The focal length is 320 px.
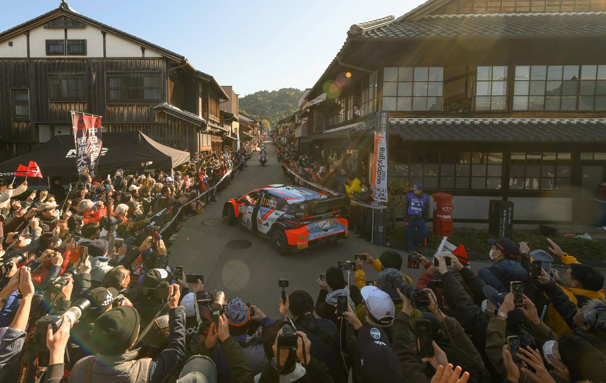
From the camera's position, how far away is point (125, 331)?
2.15 m

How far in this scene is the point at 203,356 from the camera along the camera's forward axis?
7.90 feet

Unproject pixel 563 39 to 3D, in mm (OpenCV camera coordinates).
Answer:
(8154, -4753, 10102)

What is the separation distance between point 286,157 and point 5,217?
1077 inches

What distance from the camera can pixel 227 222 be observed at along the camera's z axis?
1184 cm

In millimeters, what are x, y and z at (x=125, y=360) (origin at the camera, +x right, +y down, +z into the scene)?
(-1203, 1148, 2191)

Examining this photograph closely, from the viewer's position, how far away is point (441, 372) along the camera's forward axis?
6.28 feet

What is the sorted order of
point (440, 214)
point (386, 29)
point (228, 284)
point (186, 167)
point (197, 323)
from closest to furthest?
point (197, 323)
point (228, 284)
point (440, 214)
point (386, 29)
point (186, 167)

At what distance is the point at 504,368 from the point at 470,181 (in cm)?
1002

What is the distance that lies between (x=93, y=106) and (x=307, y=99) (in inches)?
514

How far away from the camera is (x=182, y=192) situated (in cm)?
1210

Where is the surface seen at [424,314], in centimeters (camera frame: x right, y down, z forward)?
(114, 115, 303)

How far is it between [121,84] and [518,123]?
2014 centimetres

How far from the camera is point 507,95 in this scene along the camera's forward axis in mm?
11484

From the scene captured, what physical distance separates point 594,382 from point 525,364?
39 cm

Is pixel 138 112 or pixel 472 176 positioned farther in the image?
pixel 138 112

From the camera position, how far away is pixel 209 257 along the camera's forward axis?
8469 millimetres

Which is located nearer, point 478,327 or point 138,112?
point 478,327

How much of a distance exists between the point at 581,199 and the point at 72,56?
25.6 m

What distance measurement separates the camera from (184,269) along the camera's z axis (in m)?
7.68

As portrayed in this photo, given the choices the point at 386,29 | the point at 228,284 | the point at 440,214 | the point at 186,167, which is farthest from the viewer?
the point at 186,167

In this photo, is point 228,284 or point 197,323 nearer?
point 197,323

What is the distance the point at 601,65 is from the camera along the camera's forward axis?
11.4 metres
